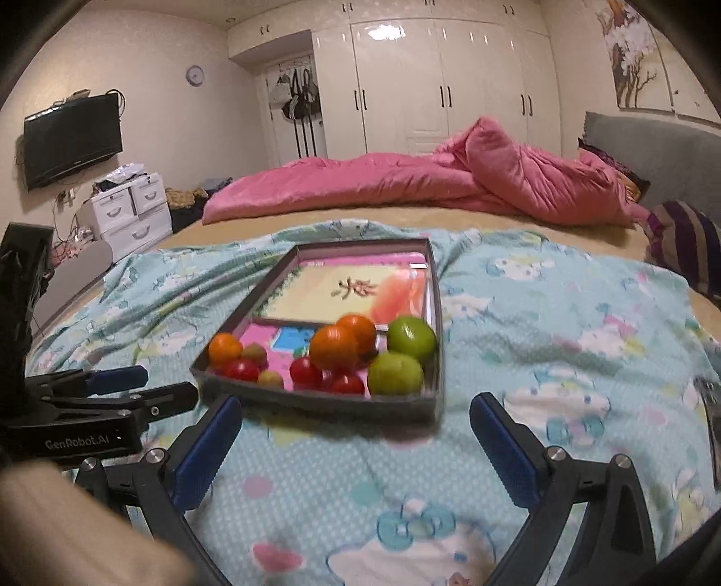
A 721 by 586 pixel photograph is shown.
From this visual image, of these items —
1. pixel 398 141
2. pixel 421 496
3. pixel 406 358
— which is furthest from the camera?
pixel 398 141

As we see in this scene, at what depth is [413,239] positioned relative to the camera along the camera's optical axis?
1.378 ft

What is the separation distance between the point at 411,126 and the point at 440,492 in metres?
2.784

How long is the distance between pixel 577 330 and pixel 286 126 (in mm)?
3697

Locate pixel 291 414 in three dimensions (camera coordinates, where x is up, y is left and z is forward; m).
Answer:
(-0.084, 0.056, 0.219)

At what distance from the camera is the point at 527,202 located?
0.565 m

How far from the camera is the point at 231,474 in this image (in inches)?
6.56

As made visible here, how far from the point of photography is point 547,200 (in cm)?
52.9

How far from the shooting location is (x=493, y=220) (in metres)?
0.590

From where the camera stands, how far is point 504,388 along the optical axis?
0.211m

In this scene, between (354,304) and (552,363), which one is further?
(354,304)

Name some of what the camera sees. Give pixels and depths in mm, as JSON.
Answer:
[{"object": "pink duvet", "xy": [428, 185], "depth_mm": 688}, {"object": "light-blue cartoon-print blanket", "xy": [563, 315], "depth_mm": 264}, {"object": "shallow grey box", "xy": [315, 398], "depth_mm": 195}]

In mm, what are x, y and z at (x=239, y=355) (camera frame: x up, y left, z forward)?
(-40, 117, 255)

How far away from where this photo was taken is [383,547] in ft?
0.383

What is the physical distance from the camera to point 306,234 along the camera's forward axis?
540mm

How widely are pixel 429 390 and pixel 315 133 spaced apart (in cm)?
351.8

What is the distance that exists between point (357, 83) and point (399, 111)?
19.83 inches

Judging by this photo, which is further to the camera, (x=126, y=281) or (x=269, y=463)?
(x=126, y=281)
